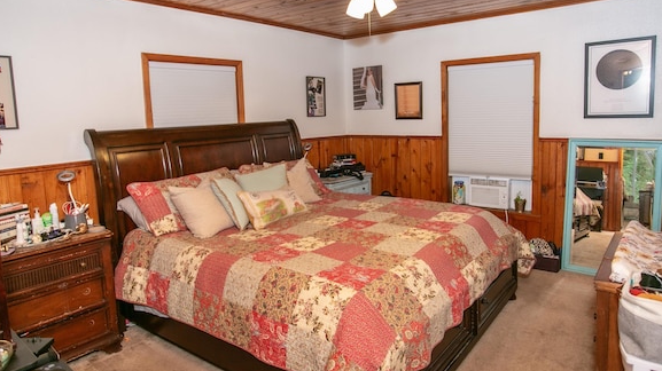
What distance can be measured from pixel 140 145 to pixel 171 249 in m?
1.00

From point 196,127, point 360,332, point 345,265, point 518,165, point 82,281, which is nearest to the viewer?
point 360,332

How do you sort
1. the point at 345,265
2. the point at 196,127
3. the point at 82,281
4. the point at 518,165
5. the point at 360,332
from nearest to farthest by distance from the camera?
the point at 360,332 → the point at 345,265 → the point at 82,281 → the point at 196,127 → the point at 518,165

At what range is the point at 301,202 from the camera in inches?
144

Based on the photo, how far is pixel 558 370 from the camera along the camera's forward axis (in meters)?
2.73

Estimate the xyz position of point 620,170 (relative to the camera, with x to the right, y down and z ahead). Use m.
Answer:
(2.60, -0.14, 4.07)

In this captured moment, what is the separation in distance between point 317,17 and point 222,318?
10.4 feet

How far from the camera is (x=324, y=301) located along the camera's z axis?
2.12 metres

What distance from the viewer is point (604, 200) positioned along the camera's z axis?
13.8ft

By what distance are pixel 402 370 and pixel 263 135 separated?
9.40 ft

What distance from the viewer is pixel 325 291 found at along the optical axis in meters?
2.15

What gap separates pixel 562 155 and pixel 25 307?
441 cm

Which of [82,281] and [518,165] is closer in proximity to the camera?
[82,281]

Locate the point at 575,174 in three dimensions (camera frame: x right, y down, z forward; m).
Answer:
(2.32, -0.10, 4.30)

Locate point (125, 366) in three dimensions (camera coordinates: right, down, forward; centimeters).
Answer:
(-130, 115, 296)

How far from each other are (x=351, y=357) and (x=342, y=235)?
3.60ft

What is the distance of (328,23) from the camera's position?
4.85m

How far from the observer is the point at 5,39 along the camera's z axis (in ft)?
9.86

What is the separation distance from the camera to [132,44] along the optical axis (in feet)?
11.9

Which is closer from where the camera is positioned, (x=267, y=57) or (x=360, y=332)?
(x=360, y=332)

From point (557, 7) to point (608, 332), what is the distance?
308 centimetres

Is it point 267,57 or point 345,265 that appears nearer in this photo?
point 345,265

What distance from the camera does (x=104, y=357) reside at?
3.08 m
